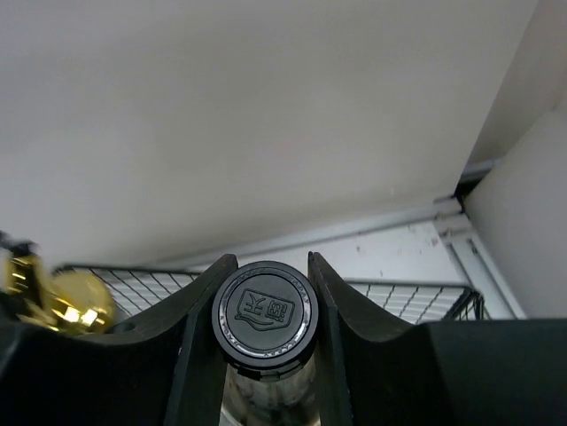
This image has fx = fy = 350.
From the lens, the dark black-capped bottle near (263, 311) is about ten centimetres away.
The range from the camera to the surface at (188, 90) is thirty-one centimetres.
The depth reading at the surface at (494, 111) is forty-three centimetres.
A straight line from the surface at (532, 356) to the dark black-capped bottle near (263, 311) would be eight centimetres long.
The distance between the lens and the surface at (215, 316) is ten centimetres.
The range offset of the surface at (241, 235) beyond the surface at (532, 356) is forty-six centimetres.
